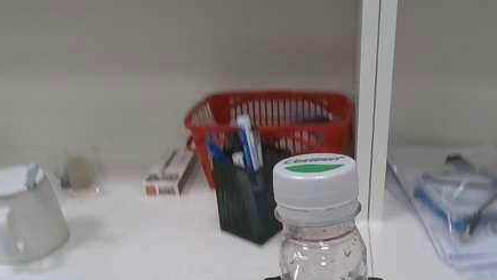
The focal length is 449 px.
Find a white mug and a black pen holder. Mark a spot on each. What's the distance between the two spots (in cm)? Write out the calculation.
White mug: at (15, 216), depth ≈ 51.5 cm
Black pen holder: at (242, 207), depth ≈ 55.0 cm
Difference in the image plane ≈ 26.1 cm
Depth difference = 55.0 - 51.5 = 3.5 cm
Straight-line distance = sqrt(difference in the image plane^2 + depth difference^2) = sqrt(26.1^2 + 3.5^2) = 26.3 cm
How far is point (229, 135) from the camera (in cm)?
62.6
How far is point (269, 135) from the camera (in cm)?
61.4
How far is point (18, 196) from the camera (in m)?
0.512
